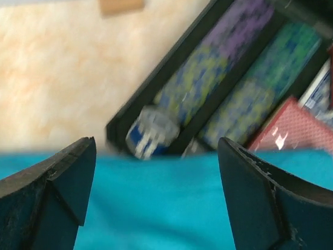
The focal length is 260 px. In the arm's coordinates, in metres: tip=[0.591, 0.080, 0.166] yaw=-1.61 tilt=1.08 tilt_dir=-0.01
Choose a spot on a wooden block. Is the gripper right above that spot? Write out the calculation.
Wooden block: at (121, 0)
Spot straight below the gripper: (161, 149)
Offset right in the image ~ -0.049 m
Offset up in the image ~ 0.171 m
Image right, in the arm's axes = (cos(yaw), sin(yaw)) = (cos(-1.61), sin(-1.61)) = (-0.039, -0.999)
Image up, in the arm's axes = (-sin(yaw), cos(yaw)) = (0.999, -0.039)
Move = offset right * image right + offset up * image up = -0.049 * (-0.039, -0.999) + 0.171 * (0.999, -0.039) = (0.173, 0.042) m
New position = tip + move = (0.591, 0.080) + (0.173, 0.042) = (0.764, 0.122) m
Length of the move = sqrt(0.173**2 + 0.042**2) = 0.178 m
Lined up (within 0.02 m)? 0.178 >= 0.02, so no
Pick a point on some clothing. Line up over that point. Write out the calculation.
Clothing: at (147, 201)
Spot straight below the gripper: (161, 149)
Offset right in the image ~ -0.013 m
Offset up in the image ~ -0.045 m
Image right, in the arm's axes = (cos(yaw), sin(yaw)) = (cos(-1.61), sin(-1.61)) = (-0.039, -0.999)
Image up, in the arm's axes = (-sin(yaw), cos(yaw)) = (0.999, -0.039)
Move = offset right * image right + offset up * image up = -0.013 * (-0.039, -0.999) + (-0.045) * (0.999, -0.039) = (-0.044, 0.015) m
New position = tip + move = (0.591, 0.080) + (-0.044, 0.015) = (0.547, 0.095) m
Length of the move = sqrt((-0.044)**2 + 0.015**2) = 0.046 m
Lined up before moving (within 0.02 m)? 0.046 >= 0.02, so no
